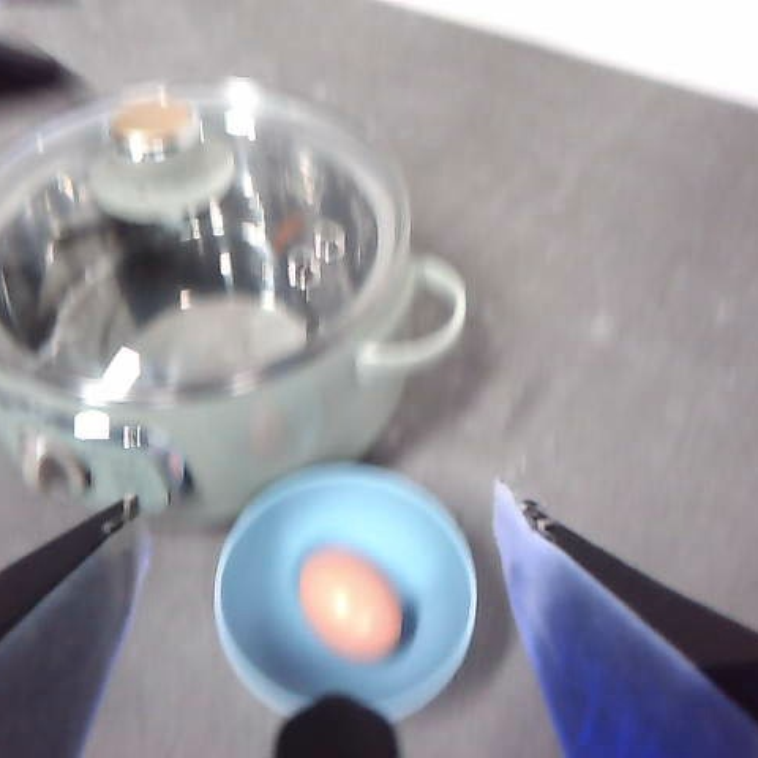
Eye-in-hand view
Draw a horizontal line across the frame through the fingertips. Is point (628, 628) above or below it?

below

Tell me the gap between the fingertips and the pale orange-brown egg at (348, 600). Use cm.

23

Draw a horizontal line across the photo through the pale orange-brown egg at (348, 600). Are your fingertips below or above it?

above

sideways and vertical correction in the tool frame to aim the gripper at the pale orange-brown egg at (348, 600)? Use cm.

1 right / 15 down

